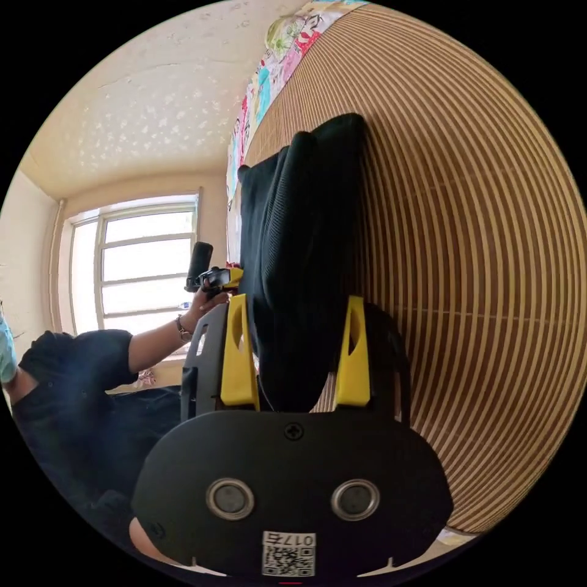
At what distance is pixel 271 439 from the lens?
42 mm

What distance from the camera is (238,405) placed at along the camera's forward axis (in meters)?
0.060

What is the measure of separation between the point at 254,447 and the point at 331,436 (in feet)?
0.078

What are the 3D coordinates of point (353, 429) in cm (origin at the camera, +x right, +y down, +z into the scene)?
(2.0, 4.1, 4.4)

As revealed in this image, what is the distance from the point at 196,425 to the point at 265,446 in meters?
0.024

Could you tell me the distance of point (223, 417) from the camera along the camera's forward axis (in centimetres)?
4.7

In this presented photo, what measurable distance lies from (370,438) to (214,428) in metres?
0.050

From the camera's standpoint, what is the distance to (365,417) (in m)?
0.047

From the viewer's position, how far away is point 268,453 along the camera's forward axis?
3.9cm

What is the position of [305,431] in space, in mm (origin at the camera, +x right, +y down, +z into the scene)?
(5, 41, 45)

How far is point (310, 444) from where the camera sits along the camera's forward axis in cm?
4.1

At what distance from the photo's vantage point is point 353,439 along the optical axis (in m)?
0.041

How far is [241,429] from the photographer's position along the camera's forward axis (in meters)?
0.044

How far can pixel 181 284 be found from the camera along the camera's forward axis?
206.4 cm

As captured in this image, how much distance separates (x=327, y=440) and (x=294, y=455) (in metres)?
0.011

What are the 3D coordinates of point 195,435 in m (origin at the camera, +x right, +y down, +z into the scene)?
(-0.031, 0.044, 0.041)

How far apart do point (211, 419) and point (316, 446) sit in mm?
35
